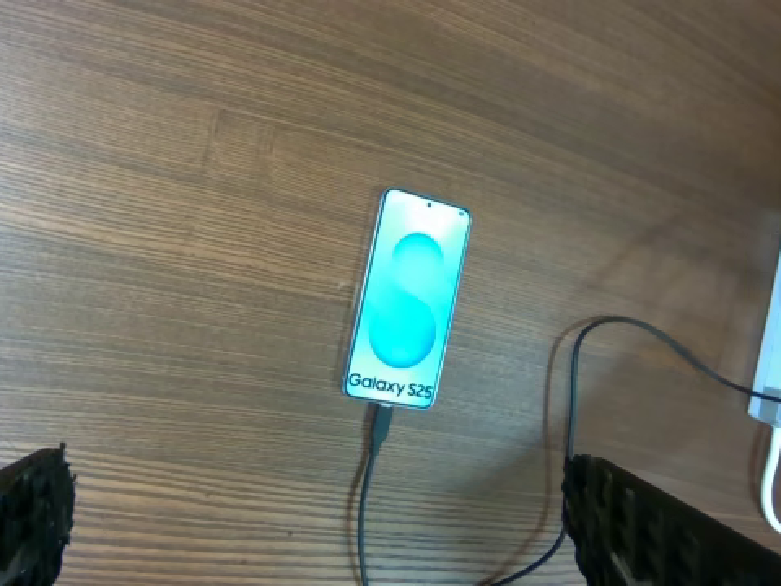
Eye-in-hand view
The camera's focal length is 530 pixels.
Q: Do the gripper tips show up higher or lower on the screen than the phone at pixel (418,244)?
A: In the image, the gripper tips appear lower than the phone at pixel (418,244).
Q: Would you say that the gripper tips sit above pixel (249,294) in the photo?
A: No.
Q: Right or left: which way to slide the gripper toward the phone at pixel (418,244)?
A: Right, as far as I can tell.
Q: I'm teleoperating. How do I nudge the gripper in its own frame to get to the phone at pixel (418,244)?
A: Move 6.3 centimeters to the right, 5.9 centimeters down and 27.6 centimeters forward.
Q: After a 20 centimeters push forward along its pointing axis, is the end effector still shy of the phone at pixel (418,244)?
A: Yes.
